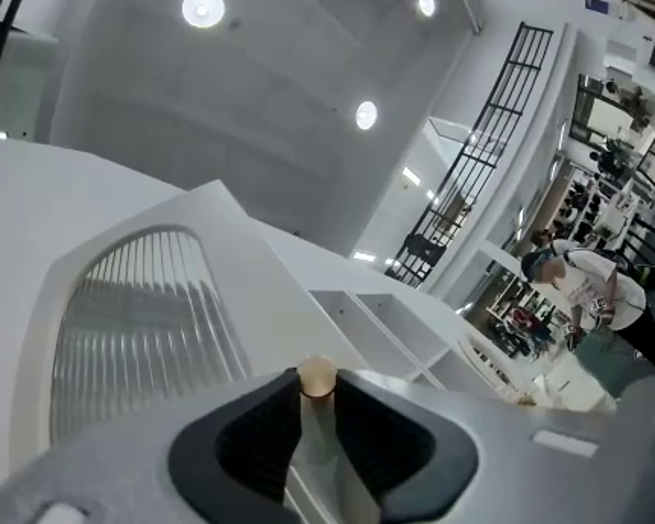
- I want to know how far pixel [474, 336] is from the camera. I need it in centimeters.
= 170.0
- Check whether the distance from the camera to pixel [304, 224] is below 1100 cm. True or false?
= true
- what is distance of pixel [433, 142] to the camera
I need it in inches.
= 205.1
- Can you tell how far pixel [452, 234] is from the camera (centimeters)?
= 425.8
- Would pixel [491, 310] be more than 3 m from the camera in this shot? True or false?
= true
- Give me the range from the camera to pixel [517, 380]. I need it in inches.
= 55.7
